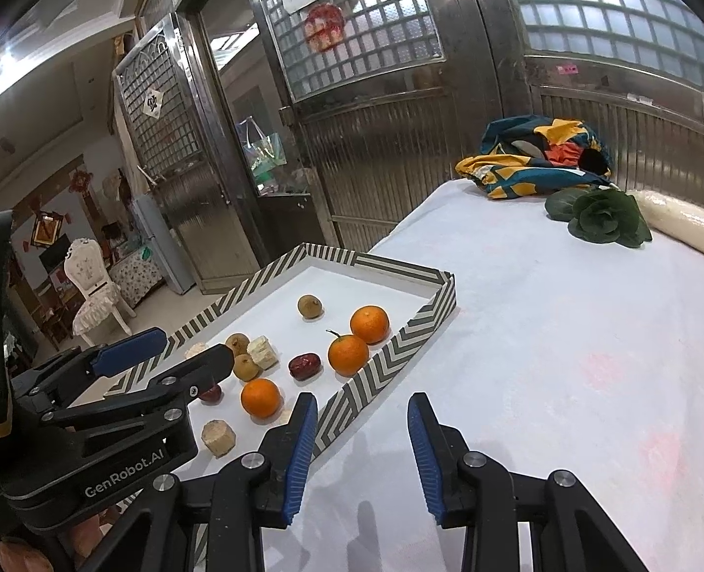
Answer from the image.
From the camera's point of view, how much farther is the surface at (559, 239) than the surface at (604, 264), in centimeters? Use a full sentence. Compared with the surface at (604, 264), the surface at (559, 239) is farther from the lens by 6.3 centimetres.
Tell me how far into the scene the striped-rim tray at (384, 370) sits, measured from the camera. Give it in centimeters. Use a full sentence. The striped-rim tray at (384, 370) appears at a camera distance of 21.4 centimetres.
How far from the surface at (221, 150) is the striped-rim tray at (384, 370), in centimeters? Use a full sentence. The real-world distance between the striped-rim tray at (384, 370) and the surface at (221, 150) is approximately 186.2 centimetres.
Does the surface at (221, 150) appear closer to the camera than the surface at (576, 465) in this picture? No
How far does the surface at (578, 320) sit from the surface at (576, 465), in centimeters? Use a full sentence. Measured in 3D, the distance from the surface at (576, 465) to the surface at (578, 320) is 14.1 centimetres.
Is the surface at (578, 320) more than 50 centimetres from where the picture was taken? No
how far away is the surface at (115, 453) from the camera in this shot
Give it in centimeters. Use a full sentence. The depth of the surface at (115, 453) is 6.3 centimetres.
